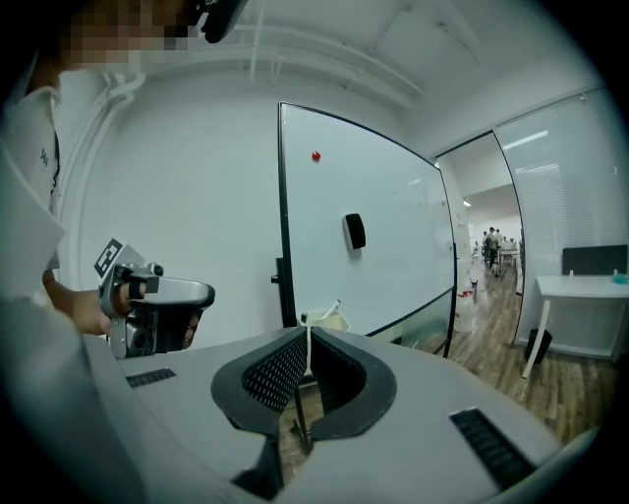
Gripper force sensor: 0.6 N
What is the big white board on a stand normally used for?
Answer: Writing and drawing with markers
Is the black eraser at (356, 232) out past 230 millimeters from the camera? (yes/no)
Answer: Yes
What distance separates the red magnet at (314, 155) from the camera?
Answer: Roughly 497 millimeters
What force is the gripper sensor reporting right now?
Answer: The gripper force sensor is reporting 0.6 N.
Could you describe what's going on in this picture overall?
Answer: A wide fisheye view shows a bright white room with a large whiteboard in the middle and a black gripper in the foreground. A person in white on the left is holding a handheld device. On the right, an open doorway leads to another area with people in the distance.
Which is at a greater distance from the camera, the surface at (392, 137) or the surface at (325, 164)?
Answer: The surface at (392, 137)
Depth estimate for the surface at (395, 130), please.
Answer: Roughly 1599 millimeters
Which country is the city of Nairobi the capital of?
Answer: Nairobi is the capital of Kenya.
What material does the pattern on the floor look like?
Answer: Wood
